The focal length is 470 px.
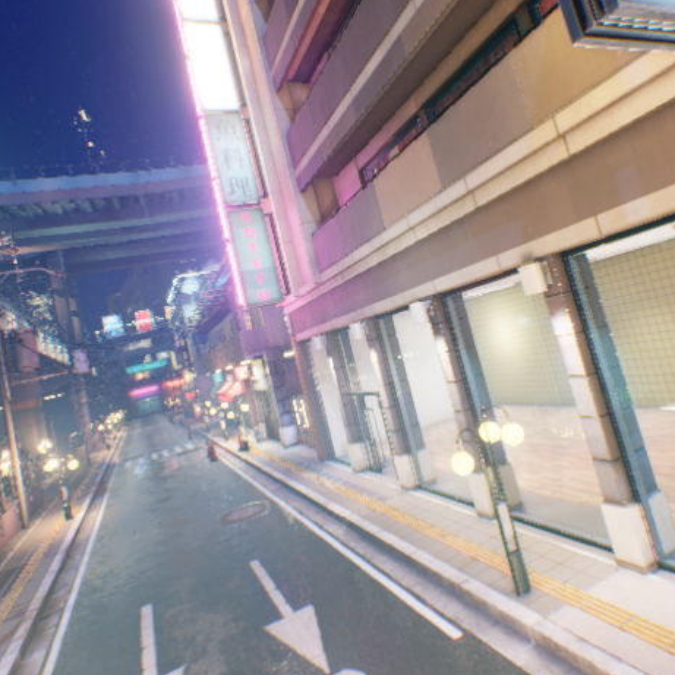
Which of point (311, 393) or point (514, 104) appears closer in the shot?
point (514, 104)

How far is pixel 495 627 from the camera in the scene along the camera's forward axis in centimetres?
628

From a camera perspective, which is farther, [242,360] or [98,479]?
[98,479]

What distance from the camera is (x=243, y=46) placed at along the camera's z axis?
49.7 ft

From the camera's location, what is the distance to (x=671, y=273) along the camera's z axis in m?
12.0

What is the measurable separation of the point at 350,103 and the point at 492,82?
4.20 metres

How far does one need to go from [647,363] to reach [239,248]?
12.7m

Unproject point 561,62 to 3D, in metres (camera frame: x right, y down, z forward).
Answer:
(2.64, -3.26, 5.25)

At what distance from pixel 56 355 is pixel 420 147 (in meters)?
49.9

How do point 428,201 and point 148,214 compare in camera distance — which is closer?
point 428,201

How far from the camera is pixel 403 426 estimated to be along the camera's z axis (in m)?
11.6

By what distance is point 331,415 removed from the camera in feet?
56.0

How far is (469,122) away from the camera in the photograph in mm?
6760

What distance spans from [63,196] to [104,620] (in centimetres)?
4778

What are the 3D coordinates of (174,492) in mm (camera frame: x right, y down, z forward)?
(-6239, 5855, 18619)

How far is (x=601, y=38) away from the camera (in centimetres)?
328

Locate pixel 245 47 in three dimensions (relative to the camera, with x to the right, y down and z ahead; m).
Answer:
(-3.15, -9.94, 15.15)

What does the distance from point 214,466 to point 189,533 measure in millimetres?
9027

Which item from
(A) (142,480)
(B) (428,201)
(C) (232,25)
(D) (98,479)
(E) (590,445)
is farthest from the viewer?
(D) (98,479)

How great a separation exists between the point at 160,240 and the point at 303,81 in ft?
201

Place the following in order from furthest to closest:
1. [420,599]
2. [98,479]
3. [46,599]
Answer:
[98,479], [46,599], [420,599]

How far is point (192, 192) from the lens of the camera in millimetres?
52025

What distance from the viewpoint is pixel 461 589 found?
7043mm
